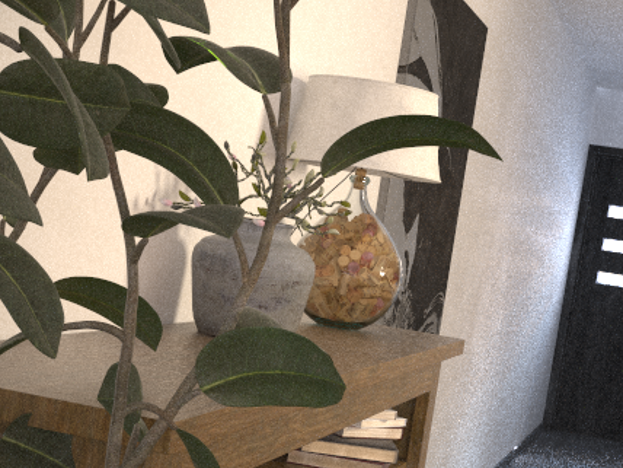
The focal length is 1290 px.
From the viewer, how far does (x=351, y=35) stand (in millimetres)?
3576

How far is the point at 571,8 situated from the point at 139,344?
5344mm

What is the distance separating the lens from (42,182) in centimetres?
168

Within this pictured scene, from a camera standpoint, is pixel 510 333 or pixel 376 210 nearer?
pixel 376 210

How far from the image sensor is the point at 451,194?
200 inches

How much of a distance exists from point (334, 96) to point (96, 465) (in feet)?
5.17

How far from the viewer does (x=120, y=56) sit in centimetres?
228

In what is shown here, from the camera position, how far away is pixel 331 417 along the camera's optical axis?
2341mm

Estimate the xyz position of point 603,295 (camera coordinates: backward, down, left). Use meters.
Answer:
(-10.20, 0.48, -2.33)

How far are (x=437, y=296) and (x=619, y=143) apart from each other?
17.7ft

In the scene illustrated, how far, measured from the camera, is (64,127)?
3.72 feet

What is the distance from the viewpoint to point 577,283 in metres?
10.2

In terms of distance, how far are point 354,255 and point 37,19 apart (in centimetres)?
183

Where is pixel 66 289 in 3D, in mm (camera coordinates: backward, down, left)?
(-1703, 73, 321)

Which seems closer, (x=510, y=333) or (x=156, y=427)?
(x=156, y=427)

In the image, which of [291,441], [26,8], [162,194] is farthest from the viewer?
[162,194]

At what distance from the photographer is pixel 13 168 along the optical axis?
0.84m

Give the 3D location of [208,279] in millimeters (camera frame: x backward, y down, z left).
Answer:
(-2470, 87, 195)

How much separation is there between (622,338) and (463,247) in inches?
192

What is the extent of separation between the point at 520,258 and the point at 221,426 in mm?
5967

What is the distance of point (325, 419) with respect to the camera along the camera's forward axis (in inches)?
90.7

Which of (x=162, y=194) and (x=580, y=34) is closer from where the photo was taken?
(x=162, y=194)

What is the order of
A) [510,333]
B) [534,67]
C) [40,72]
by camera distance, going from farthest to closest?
[510,333], [534,67], [40,72]
